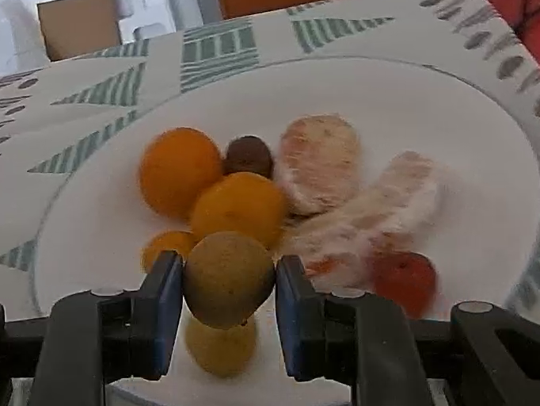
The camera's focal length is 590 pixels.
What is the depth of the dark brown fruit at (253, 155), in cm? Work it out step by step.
Physical size ≈ 2.3 cm
Endpoints: (225, 153), (273, 158)
Size in pixels = √((273 − 225)² + (158 − 153)²) = 48 px
Distance from the camera = focal length × physical size / size in pixels = 590 × 2.3 / 48 = 28.3 cm
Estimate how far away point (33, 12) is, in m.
1.723
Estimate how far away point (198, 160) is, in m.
0.266
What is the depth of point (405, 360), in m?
0.074
